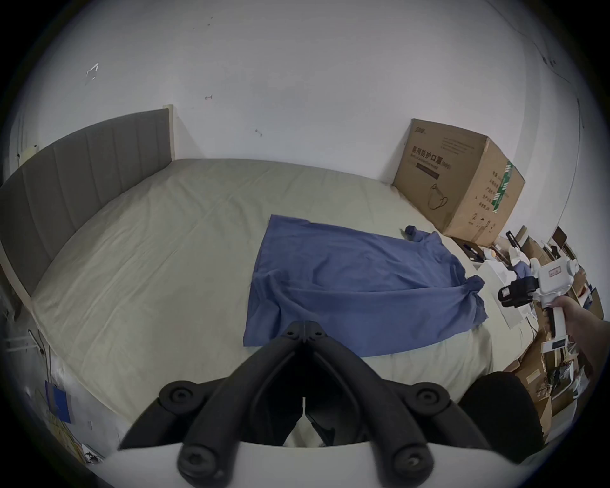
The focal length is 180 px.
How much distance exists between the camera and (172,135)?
0.799 meters

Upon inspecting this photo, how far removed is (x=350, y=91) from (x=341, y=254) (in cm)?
96.6

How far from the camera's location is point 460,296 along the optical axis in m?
0.361

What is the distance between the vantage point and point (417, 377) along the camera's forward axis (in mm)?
211

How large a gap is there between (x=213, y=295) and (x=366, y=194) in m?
0.760

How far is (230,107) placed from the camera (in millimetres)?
784

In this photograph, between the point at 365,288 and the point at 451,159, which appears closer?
the point at 365,288

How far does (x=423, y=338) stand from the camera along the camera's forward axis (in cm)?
27.1

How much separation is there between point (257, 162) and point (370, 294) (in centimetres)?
91.2

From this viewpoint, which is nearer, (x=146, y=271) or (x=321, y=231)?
(x=146, y=271)

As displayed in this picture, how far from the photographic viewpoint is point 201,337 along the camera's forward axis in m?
0.221

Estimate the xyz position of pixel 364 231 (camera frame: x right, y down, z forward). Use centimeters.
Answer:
(18.0, -4.2, 52.9)

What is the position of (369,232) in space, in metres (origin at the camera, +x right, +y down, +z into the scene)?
(0.195, -0.037, 0.527)

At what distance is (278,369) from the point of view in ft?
0.210

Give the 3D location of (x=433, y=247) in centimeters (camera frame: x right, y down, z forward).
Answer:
(44.5, 0.8, 52.6)

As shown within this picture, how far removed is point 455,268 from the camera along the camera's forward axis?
439 millimetres

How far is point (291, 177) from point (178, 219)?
52.5cm

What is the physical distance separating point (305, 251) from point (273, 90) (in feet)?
3.108

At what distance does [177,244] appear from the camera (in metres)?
0.353

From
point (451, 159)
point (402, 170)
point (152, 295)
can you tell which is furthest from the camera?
point (402, 170)

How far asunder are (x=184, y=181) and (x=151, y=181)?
0.221 meters

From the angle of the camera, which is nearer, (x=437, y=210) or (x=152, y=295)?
(x=152, y=295)

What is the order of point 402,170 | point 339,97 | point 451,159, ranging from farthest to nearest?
1. point 402,170
2. point 339,97
3. point 451,159
